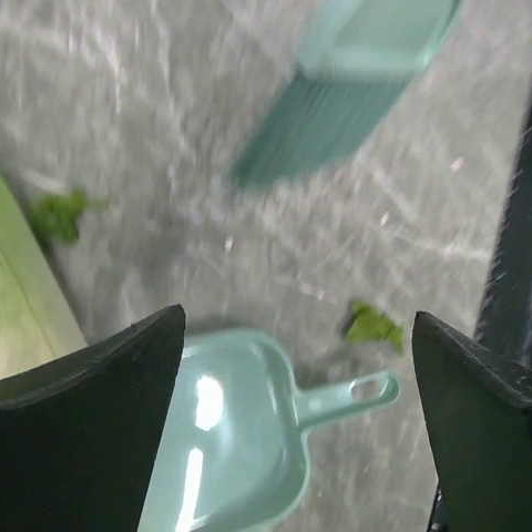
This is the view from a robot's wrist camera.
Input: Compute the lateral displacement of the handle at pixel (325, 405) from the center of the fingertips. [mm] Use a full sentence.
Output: The side offset from the fingertips to the handle at pixel (325, 405) works out to 12 mm right.
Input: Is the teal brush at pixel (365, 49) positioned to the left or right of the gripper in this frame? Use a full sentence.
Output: The teal brush at pixel (365, 49) lies to the gripper's right.
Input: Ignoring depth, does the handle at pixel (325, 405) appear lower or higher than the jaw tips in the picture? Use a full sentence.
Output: In the picture, the handle at pixel (325, 405) appears lower than the jaw tips.
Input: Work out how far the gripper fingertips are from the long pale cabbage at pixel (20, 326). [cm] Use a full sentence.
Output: Measured from the fingertips, the long pale cabbage at pixel (20, 326) is 15.2 cm away.
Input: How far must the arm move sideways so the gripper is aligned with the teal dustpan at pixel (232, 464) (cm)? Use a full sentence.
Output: The TCP must translate sideways to align with the teal dustpan at pixel (232, 464), by 5.5 cm left.
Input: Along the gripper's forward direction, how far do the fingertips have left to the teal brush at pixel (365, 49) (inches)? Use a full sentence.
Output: The teal brush at pixel (365, 49) lies ahead of the gripper tips, along the gripper axis, by 3.2 in.
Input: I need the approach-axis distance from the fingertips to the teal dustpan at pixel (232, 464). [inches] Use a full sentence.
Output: The forward distance from the fingertips along the gripper's pointing direction to the teal dustpan at pixel (232, 464) is 0.3 in.
